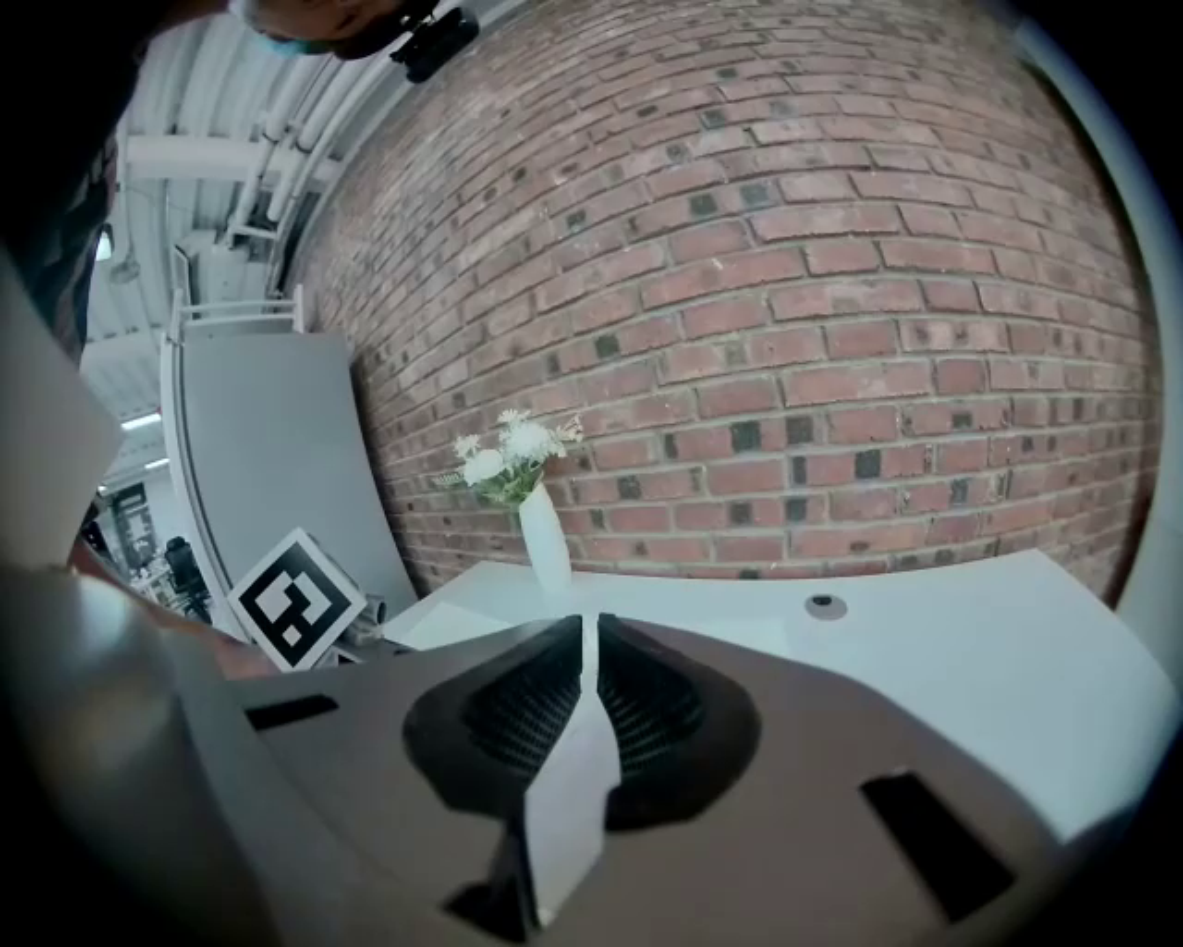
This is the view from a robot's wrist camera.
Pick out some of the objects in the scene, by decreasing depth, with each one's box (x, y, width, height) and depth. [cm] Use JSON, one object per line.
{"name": "white flower vase", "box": [519, 481, 52, 113], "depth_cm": 47.0}
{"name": "white flower bouquet", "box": [436, 409, 146, 100], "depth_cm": 40.2}

